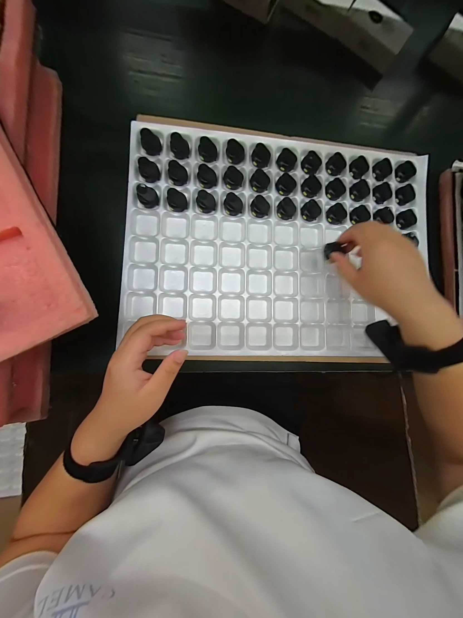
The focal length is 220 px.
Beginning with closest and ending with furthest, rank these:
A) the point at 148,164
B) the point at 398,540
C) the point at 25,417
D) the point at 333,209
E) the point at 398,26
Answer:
the point at 398,540
the point at 25,417
the point at 148,164
the point at 333,209
the point at 398,26

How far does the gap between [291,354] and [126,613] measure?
290 mm

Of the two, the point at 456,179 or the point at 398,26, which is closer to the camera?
the point at 456,179

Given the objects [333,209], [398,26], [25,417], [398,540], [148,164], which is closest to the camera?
[398,540]

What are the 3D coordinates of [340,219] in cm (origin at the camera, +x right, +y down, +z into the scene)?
(18.7, -15.2, 37.2)

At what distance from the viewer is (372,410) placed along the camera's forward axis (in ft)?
1.89

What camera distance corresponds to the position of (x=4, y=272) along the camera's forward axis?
7.96 inches

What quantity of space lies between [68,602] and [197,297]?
0.30 meters

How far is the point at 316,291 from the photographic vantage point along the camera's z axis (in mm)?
367

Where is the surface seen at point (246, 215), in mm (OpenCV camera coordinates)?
(25, -151, 353)

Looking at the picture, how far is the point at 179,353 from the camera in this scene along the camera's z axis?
0.751ft

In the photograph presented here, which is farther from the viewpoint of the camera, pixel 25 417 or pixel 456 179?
pixel 456 179

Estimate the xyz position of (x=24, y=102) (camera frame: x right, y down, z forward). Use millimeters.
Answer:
(-239, -238, 252)

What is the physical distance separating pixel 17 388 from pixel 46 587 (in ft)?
0.65

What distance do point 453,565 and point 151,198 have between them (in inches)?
19.30

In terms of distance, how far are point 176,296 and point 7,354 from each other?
0.19m

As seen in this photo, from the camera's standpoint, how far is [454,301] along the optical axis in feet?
1.23

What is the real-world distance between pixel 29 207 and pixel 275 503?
36.2cm

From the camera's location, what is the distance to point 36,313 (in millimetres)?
204

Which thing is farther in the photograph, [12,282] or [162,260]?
[162,260]

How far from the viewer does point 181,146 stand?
13.50 inches

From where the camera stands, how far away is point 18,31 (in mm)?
243

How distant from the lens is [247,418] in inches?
14.28
